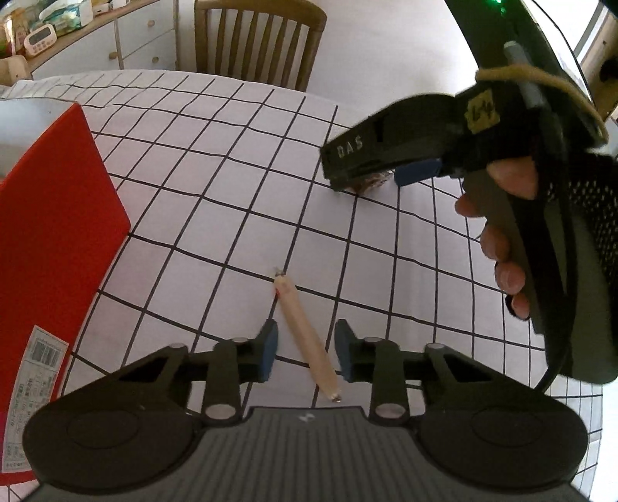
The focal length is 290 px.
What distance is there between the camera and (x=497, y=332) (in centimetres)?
18.9

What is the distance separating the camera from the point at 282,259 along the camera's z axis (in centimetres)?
18.6

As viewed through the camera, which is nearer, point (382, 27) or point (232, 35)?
point (382, 27)

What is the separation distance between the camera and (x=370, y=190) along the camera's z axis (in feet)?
0.745

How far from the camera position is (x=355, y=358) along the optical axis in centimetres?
9.4

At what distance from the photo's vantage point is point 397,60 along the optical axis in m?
0.693

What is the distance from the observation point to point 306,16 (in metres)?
0.545

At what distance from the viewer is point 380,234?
8.30 inches

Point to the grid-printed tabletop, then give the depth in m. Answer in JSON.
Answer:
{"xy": [216, 162], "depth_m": 0.216}

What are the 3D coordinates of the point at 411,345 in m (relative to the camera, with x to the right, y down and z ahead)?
(0.069, 0.057, 0.173)

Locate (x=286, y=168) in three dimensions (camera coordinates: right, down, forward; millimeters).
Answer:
(-15, -71, 225)

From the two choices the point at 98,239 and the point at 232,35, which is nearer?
the point at 98,239

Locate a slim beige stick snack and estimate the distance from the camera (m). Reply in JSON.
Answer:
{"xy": [305, 340], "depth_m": 0.159}

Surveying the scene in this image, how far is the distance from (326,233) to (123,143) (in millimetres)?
200

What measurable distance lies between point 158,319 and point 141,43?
0.830 m

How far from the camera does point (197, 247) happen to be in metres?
0.178

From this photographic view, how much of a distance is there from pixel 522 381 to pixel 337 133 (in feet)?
0.919

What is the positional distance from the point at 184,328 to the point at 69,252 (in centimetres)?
7.9

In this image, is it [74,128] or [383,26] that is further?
[383,26]

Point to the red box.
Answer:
(50, 239)
